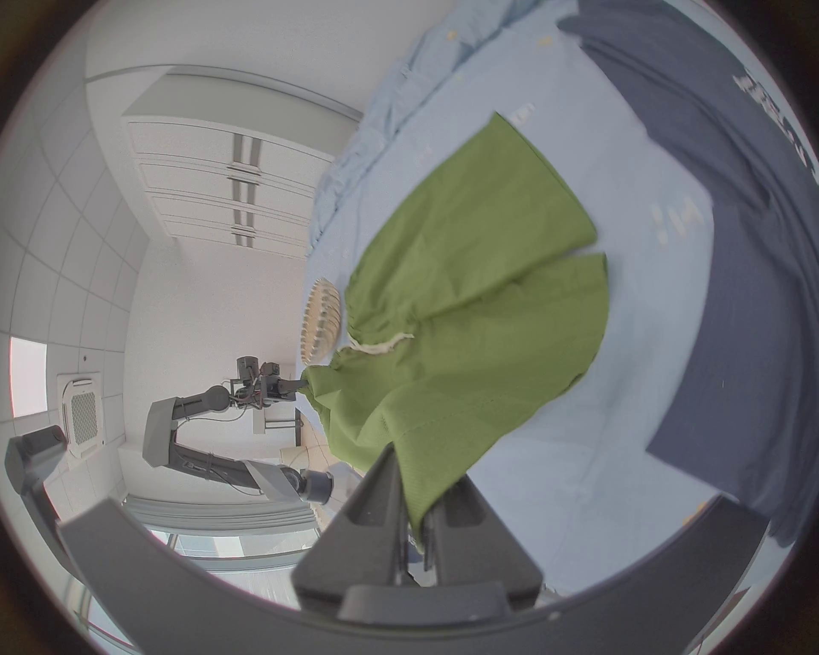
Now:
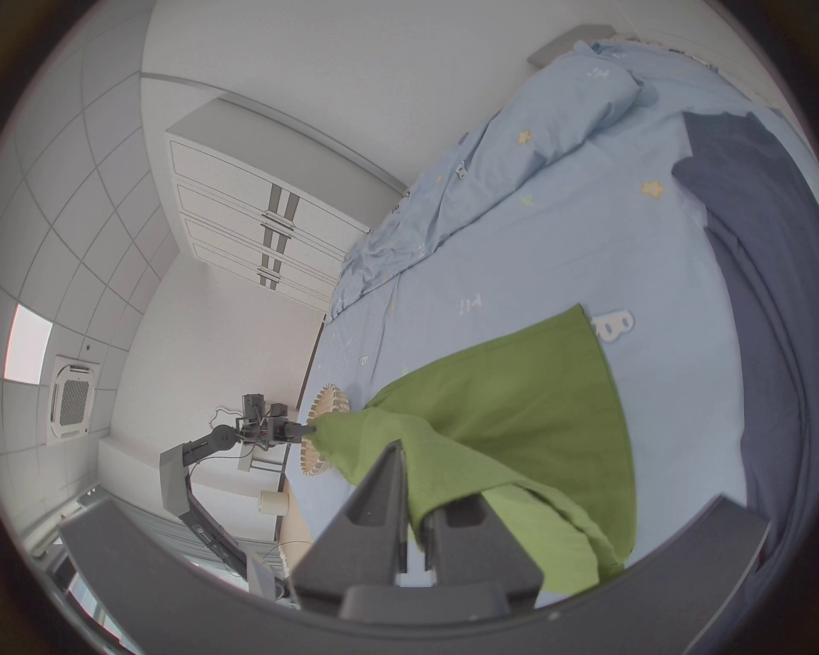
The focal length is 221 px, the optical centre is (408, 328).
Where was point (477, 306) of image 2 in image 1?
[428, 153]
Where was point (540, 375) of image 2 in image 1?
[476, 163]
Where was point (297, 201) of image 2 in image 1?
[261, 145]
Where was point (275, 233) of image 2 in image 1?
[243, 183]
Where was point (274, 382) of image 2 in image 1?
[266, 343]
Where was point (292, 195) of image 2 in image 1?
[254, 139]
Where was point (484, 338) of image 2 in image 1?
[435, 168]
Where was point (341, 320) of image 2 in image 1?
[321, 242]
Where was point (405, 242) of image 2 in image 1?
[367, 142]
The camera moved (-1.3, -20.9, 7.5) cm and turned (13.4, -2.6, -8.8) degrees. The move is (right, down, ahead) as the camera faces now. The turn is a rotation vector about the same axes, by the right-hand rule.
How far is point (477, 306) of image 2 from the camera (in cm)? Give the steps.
Same point in image 1: (428, 153)
Lens distortion: too large to triangulate
Estimated depth ≈ 36.9 cm
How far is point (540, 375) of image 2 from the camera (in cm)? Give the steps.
Same point in image 1: (476, 163)
Lens distortion: too large to triangulate
Estimated depth ≈ 23.4 cm
